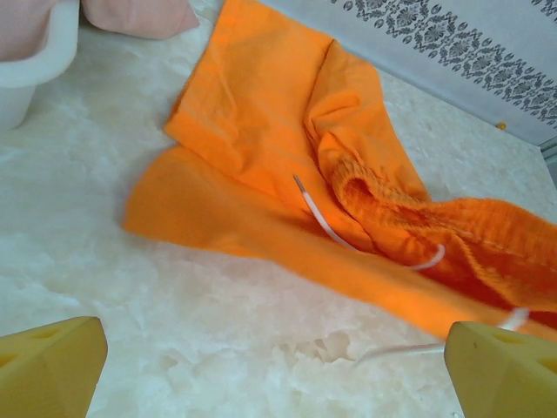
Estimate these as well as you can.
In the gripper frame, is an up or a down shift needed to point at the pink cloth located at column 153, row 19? Shift up.
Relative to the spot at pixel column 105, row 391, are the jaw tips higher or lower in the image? In the image, the jaw tips appear higher than the spot at pixel column 105, row 391.
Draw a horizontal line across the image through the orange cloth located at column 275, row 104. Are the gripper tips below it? Yes.
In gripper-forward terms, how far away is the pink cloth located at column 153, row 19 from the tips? I'd say 28.3 centimeters.
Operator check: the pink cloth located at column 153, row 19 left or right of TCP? I'd say left.
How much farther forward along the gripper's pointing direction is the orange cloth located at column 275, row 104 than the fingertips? 32.8 centimeters from the fingertips.
